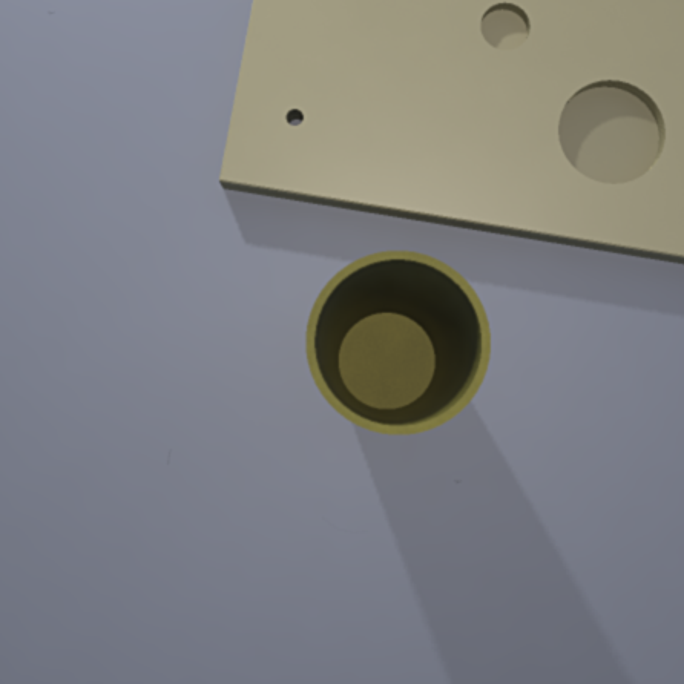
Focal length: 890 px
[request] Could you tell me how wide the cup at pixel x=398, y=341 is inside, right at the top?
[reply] 43 mm
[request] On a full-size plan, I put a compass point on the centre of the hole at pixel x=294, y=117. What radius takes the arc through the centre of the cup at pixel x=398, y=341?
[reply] 88 mm
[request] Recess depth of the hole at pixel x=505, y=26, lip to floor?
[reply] 5 mm
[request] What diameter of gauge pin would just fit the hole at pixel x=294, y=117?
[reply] 6 mm
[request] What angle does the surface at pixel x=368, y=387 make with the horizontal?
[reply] 0 degrees
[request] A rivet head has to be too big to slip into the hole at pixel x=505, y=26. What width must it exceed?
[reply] 17 mm
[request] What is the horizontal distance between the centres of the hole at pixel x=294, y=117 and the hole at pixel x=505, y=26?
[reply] 80 mm
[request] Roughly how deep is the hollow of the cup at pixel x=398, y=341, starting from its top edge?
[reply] 71 mm
